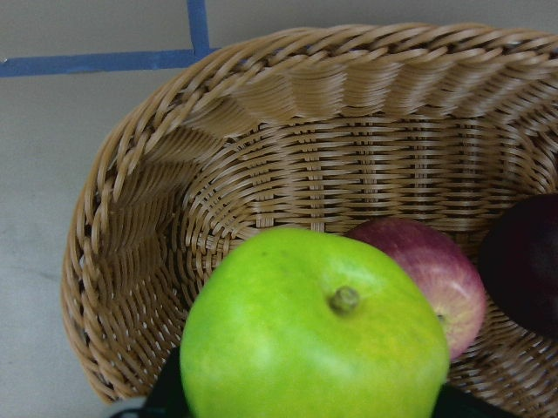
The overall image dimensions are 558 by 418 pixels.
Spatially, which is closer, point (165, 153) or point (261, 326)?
point (261, 326)

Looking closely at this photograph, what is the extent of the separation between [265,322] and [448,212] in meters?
0.195

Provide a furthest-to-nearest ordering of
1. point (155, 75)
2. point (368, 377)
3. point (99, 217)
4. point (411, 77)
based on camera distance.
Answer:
point (155, 75) → point (411, 77) → point (99, 217) → point (368, 377)

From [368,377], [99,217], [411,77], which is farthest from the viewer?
[411,77]

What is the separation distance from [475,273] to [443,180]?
75 mm

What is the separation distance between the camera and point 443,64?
0.609 feet

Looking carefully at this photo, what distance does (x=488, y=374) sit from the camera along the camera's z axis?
0.272 metres

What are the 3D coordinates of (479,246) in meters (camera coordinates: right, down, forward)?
(0.129, 0.025, 0.263)

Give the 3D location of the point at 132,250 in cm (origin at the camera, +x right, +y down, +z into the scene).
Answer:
(-7.8, 2.2, 21.4)

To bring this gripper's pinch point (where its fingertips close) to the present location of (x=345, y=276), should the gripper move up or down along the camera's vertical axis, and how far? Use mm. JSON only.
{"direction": "up", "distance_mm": 38}

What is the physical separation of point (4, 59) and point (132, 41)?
70mm

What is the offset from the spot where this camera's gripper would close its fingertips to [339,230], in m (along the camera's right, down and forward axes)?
(0.025, -0.044, 0.094)

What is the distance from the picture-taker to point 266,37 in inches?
6.73

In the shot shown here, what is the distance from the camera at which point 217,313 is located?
0.111 metres

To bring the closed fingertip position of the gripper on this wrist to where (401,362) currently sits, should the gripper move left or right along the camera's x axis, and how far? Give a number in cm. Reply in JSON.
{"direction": "right", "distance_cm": 1.8}

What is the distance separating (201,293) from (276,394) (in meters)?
0.042

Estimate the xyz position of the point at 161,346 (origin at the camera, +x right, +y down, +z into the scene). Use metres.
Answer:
(-0.068, 0.079, 0.232)

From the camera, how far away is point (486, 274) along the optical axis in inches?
9.69

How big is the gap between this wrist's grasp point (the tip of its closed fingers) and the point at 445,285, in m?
0.077

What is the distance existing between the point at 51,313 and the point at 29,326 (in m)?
0.016

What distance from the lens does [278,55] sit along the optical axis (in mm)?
171

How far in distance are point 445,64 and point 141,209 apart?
0.163 metres

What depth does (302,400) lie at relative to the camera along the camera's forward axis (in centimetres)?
9.4

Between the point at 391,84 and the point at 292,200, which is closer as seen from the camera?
the point at 391,84

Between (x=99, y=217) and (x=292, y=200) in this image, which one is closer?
(x=99, y=217)

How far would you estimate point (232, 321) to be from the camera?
10.6 centimetres

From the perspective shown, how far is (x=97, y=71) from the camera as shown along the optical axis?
0.746ft
